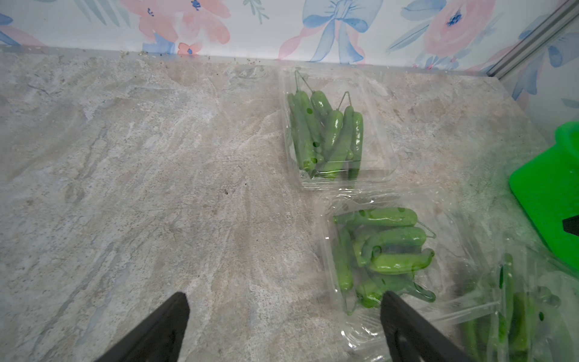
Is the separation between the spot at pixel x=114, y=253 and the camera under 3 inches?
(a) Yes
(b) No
(b)
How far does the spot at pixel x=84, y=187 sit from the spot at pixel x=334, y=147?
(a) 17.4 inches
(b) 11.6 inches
(b)
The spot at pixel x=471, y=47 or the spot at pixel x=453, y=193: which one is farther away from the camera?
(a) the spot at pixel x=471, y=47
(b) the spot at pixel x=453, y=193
(a)
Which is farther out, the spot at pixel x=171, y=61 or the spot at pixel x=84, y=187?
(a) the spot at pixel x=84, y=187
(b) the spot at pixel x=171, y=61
(b)
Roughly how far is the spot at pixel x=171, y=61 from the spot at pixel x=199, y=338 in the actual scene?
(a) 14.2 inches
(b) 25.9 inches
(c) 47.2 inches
(a)
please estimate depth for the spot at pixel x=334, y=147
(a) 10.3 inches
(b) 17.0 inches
(a)
